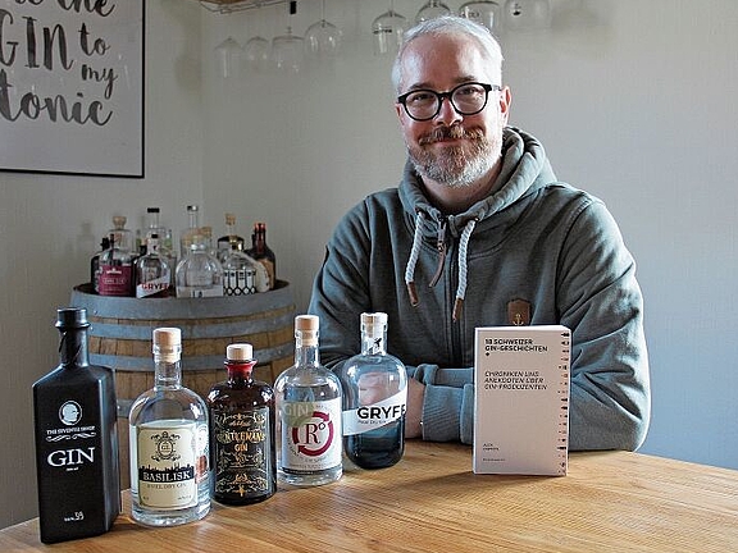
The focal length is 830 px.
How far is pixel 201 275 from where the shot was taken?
207 centimetres

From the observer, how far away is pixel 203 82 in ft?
8.68

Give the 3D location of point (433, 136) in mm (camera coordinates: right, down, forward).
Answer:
(108, -234, 1381)

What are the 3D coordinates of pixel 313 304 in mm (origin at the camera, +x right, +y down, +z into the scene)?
(-97, 48, 1438)

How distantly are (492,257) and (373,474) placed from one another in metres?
0.52

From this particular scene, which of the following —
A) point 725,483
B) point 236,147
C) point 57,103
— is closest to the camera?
point 725,483

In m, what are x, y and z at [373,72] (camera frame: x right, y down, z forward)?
(0.01, -0.56, 2.27)

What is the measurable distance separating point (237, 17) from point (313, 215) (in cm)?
66

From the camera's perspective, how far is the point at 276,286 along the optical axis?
222cm

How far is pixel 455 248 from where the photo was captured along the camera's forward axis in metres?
1.41

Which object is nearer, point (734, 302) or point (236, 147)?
point (734, 302)

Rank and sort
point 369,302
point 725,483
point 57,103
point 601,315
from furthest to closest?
1. point 57,103
2. point 369,302
3. point 601,315
4. point 725,483

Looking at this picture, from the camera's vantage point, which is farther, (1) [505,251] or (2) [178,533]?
(1) [505,251]

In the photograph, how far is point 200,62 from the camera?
2.63m

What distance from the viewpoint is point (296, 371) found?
3.08 feet

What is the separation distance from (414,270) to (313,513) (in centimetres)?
63

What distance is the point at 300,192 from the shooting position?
8.10 feet

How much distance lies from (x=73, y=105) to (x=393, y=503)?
171 centimetres

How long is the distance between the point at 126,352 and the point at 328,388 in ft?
3.33

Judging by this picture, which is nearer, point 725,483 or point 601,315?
point 725,483

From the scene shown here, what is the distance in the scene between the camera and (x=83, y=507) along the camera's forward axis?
81cm

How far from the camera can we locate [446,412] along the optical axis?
114 centimetres

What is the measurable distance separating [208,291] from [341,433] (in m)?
1.14
